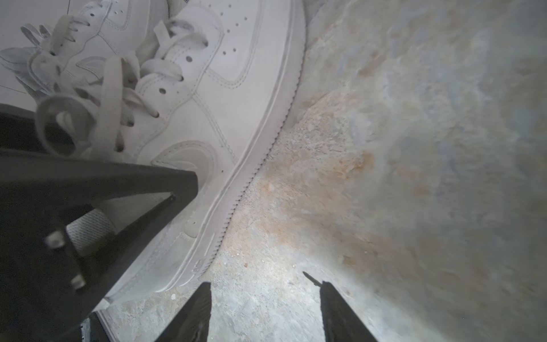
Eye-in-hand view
If I'm looking through this camera, how far away is the shoe at (225, 98)? Use a full sentence. Answer: The scene depth at the shoe at (225, 98) is 0.14 metres.
Side of the shoe at (225, 98) with respect to the end effector: left or right? Use a full sentence. Answer: The shoe at (225, 98) lies to the gripper's left.
Please report the up or down distance, in the wrist camera image, between the gripper's pointing line and the shoe at (225, 98). Use a full sentence. Answer: To bring the jaws onto the shoe at (225, 98) vertically in the wrist view, the gripper should travel 0.08 metres up.
